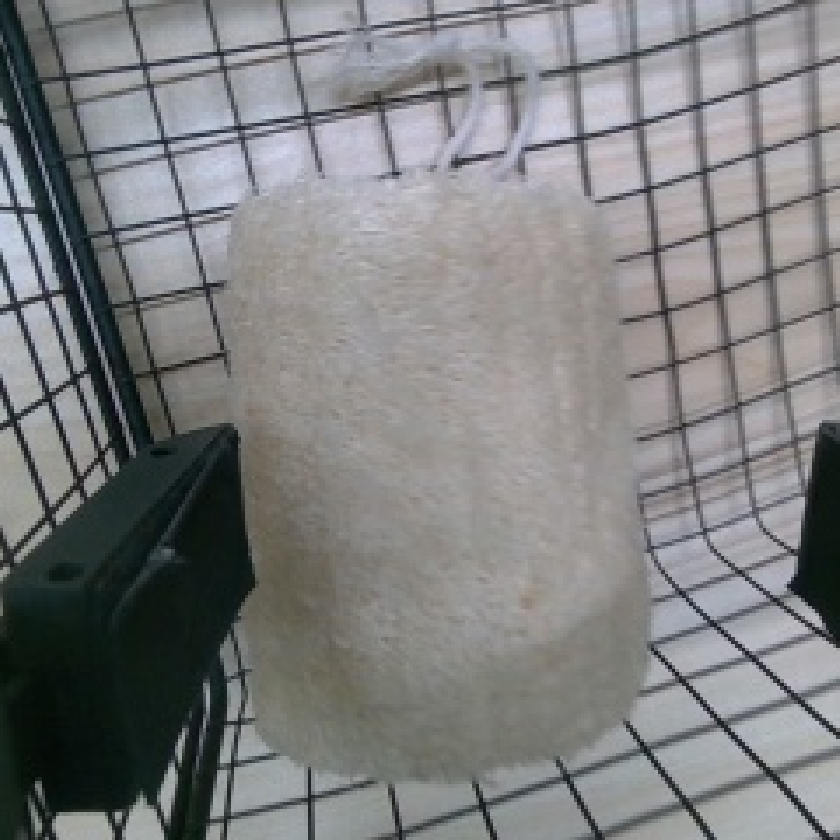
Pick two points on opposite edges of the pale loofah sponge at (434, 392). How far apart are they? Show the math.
True size ≈ 7.4 cm
Edges: (424, 175), (454, 773)
Size in pixels = √((454 − 424)² + (773 − 175)²) = 599 px
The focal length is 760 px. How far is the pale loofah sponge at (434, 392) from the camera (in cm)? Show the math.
Depth = focal length × true size / size in pixels = 760 × 7.4 / 599 = 9.4 cm
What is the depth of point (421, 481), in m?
0.094
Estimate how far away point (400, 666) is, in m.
0.094
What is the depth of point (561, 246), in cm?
9.7
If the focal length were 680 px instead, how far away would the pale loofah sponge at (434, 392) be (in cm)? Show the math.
Depth = focal length × true size / size in pixels = 680 × 7.4 / 599 = 8.4 cm
